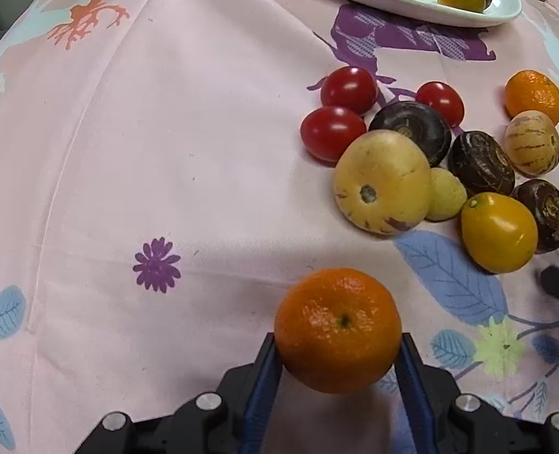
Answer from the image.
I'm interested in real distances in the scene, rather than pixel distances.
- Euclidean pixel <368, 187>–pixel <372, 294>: 5cm
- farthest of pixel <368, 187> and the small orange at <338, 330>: pixel <368, 187>
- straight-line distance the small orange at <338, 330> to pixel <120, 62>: 23cm
